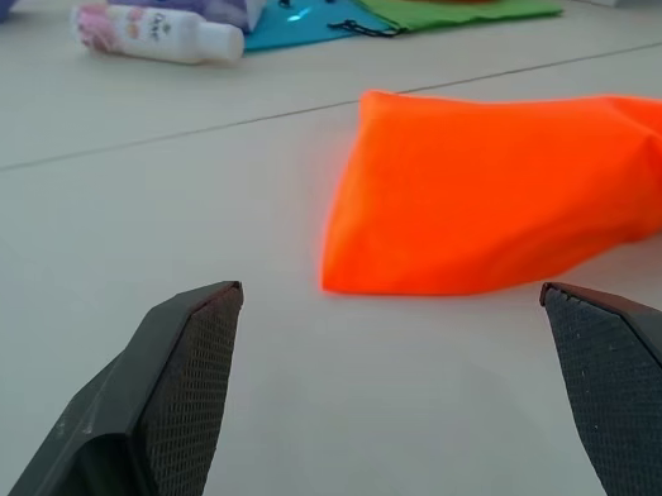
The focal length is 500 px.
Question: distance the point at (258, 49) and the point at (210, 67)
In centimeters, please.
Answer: I get 5.1 cm.

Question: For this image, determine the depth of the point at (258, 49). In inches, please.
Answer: Roughly 16.7 in.

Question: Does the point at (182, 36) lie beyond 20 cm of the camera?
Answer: yep

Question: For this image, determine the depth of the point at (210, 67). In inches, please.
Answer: It's about 15.5 in away.

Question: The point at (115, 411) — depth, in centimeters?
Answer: About 6.1 cm from the camera.

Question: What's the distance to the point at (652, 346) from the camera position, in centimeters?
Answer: 6.9 cm or so.

